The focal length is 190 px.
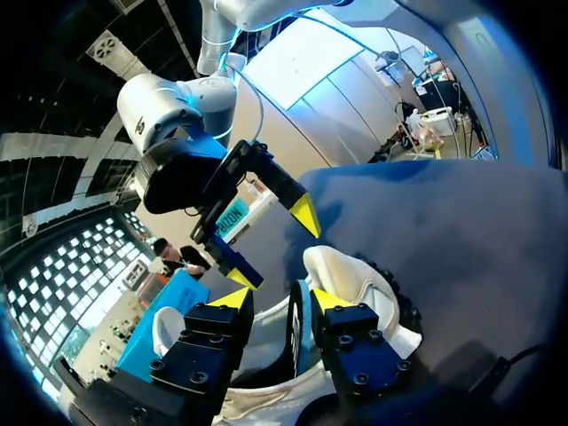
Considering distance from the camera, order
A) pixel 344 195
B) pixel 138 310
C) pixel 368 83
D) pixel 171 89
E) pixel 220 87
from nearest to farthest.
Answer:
pixel 171 89
pixel 220 87
pixel 344 195
pixel 368 83
pixel 138 310

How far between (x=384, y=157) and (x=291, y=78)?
1.494 metres

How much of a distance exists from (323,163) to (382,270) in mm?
1991

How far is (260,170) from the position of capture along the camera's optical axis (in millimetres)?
175

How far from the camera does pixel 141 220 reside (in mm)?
2137

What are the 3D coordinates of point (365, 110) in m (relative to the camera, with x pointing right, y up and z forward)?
(1.065, 1.377, 1.957)

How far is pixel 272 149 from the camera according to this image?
1.948m

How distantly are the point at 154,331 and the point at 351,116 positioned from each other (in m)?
2.471

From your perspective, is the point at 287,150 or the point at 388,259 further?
the point at 287,150

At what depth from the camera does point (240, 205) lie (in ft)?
5.514

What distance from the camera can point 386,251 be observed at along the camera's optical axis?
21.1 centimetres

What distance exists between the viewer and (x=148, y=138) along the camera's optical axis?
0.161 meters

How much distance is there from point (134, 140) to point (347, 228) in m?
0.359

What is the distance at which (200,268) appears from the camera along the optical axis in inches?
71.98

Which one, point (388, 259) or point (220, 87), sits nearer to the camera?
point (388, 259)

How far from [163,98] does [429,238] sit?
0.368 metres

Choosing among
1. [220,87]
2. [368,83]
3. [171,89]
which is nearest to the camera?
[171,89]

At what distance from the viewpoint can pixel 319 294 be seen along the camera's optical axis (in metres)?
0.092

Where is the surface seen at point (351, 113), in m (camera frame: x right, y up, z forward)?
(0.846, 1.288, 1.946)

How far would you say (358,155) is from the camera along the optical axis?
83.04 inches

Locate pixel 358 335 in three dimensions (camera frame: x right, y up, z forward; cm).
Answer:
(3.3, -5.0, 6.3)

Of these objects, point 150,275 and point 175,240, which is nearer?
point 175,240

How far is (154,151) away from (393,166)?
40.7cm
